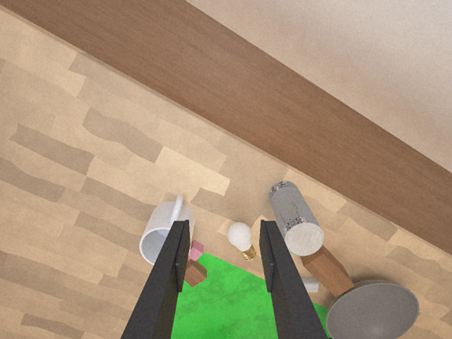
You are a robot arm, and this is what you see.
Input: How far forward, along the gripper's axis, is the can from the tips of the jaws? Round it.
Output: 18 centimetres
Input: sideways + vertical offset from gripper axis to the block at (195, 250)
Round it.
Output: left by 5 centimetres, down by 24 centimetres
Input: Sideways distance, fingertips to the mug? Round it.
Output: left by 9 centimetres
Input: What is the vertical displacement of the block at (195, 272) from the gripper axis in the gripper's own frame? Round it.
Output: down by 30 centimetres
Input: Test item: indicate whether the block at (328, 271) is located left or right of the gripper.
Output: right
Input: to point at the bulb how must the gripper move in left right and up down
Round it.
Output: right by 3 centimetres, down by 21 centimetres
